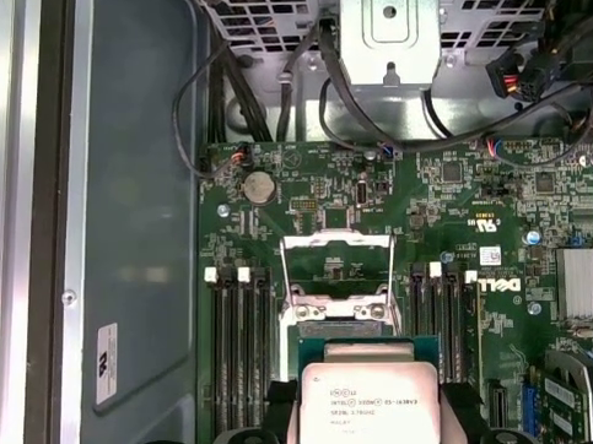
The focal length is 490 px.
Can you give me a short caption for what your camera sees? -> A robot gripper holds a processor above a Dell motherboard in an open chassis.
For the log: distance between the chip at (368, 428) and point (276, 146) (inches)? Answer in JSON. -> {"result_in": 8.1}
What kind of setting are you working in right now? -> I'm working over a green circuit board inside an open metal computer case.
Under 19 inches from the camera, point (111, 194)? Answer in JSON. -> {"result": true}
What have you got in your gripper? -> A computer processor
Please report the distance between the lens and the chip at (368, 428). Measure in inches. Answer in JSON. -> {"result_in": 5.7}
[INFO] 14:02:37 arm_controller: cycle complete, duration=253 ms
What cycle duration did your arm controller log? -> 253 ms
